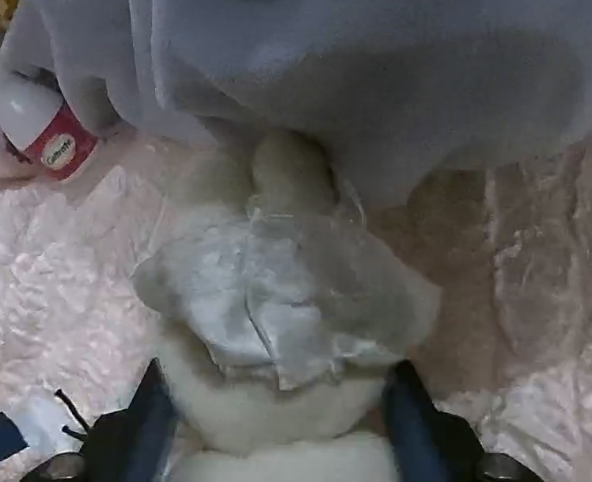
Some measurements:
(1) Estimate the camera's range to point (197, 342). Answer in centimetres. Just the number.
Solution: 10.0
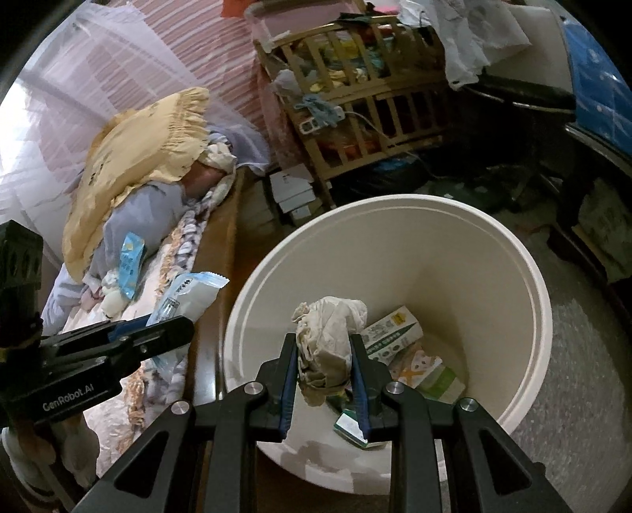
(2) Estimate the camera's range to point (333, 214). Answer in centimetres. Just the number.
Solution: 26.4
